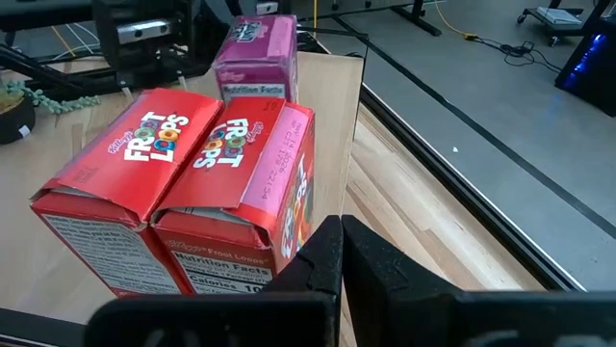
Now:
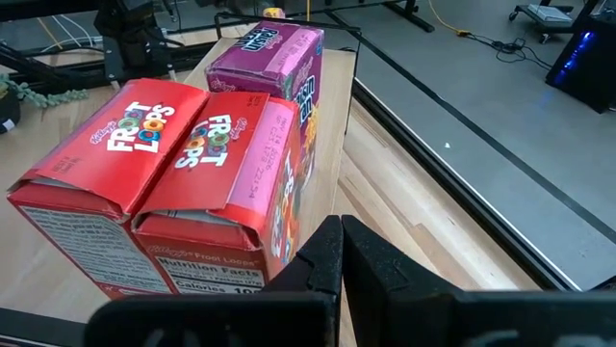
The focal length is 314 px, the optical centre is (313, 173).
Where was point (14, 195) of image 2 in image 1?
[37, 203]
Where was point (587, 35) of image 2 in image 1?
[598, 37]
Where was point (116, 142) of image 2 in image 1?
[133, 151]
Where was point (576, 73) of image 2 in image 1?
[587, 76]
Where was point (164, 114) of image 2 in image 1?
[178, 123]
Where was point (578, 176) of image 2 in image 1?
[590, 181]
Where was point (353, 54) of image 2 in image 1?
[361, 60]
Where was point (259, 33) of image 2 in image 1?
moved
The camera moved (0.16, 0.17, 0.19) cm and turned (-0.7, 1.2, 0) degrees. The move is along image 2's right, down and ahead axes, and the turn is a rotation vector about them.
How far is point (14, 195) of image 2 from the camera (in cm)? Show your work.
In image 1: (37, 203)
Lens distortion: small
With the camera's turn undone = (37, 203) rotated by (0.7, -1.2, 0) degrees = (25, 200)
Parallax in x = 25 - 14 = 11 px
Pixels from centre = 25 - 313 = -288 px
Depth = (focal length * move right - pixels from centre * move ahead) / parallax = (314 * 0.16 - (-288) * 0.19) / 11 = (50.24 - (-54.72)) / 11 = 104.96 / 11 = 9.5 cm
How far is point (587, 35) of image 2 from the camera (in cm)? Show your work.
In image 1: (598, 37)
Lens distortion: small
With the camera's turn undone = (598, 37) rotated by (0.7, -1.2, 0) degrees = (588, 35)
Parallax in x = 588 - 587 = 1 px, too small to triangulate
Depth by eye ~ 212.7 cm
